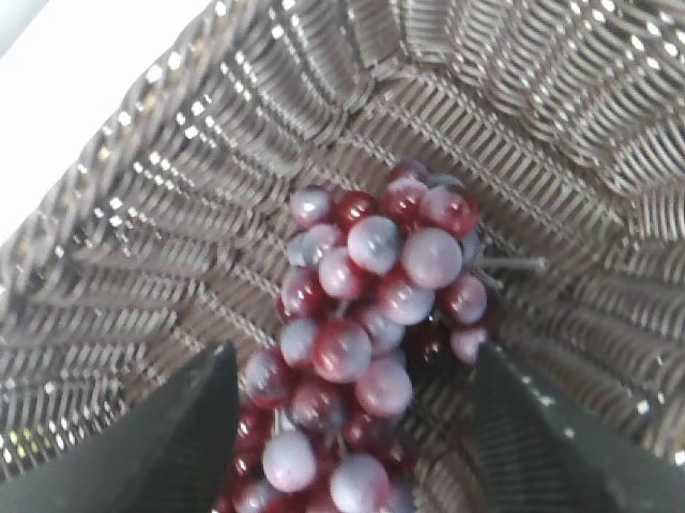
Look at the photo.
Compare the depth of the surface at (204, 392) and the surface at (136, 481). Which is farther? -> the surface at (204, 392)
dist the surface at (136, 481) to the surface at (526, 471) (inches)? -> 2.5 in
Estimate, in the real 3D scene, the distance from the surface at (440, 156) to the surface at (204, 392). Report lengths in inches. -> 6.7 in
How far into the scene is the surface at (277, 258), counting from the camera (inches)? -> 9.8 in
